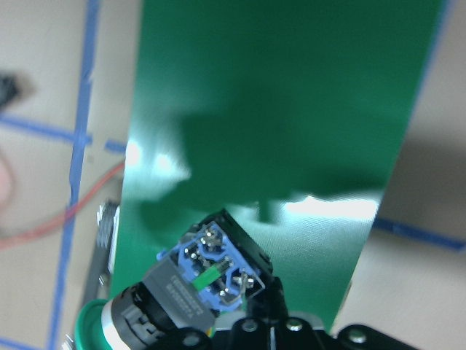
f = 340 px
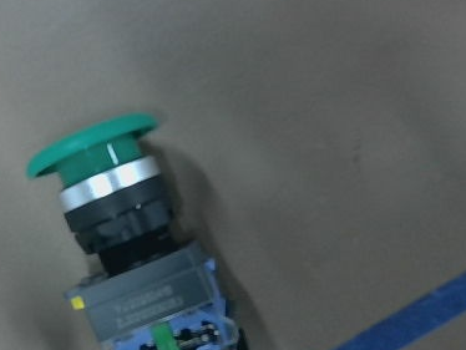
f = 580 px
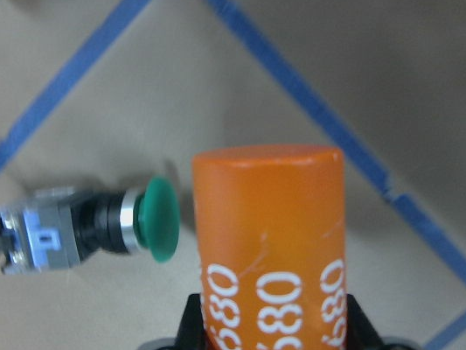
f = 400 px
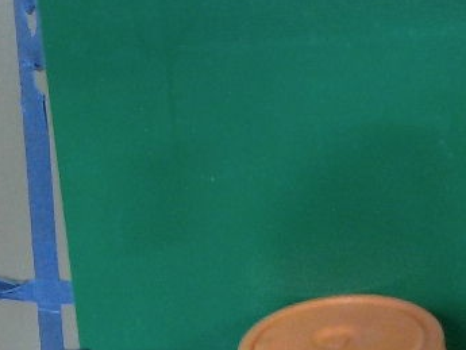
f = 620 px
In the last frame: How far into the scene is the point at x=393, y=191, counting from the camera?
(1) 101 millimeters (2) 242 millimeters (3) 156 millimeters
(3)
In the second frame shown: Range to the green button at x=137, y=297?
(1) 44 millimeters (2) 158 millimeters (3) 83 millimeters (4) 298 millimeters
(2)
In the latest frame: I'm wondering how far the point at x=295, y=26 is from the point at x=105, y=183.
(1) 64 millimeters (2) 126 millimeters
(1)
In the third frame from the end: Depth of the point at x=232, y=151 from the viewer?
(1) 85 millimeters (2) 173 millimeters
(2)
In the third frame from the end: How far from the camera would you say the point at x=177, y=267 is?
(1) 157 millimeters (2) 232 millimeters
(1)
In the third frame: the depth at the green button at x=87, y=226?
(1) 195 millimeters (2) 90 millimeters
(1)
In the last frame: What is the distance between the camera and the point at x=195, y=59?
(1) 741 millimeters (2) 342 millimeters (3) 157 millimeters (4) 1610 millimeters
(3)
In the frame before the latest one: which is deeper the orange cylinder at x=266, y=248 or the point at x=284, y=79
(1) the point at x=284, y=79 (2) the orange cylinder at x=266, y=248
(1)
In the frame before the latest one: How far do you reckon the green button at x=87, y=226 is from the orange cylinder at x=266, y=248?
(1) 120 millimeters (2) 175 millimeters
(1)
